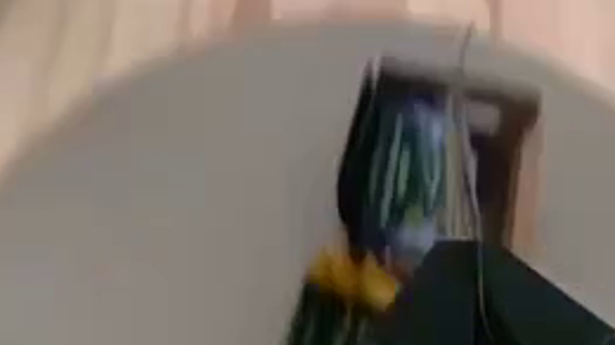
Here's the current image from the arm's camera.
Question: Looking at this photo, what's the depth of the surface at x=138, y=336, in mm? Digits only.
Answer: 330

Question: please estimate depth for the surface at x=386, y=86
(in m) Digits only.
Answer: 0.313

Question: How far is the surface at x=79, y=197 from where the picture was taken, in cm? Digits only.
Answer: 36.1

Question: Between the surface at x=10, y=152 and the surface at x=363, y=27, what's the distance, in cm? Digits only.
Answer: 18.3

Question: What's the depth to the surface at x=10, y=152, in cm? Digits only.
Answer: 37.3

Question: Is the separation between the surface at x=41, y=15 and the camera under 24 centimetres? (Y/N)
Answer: N

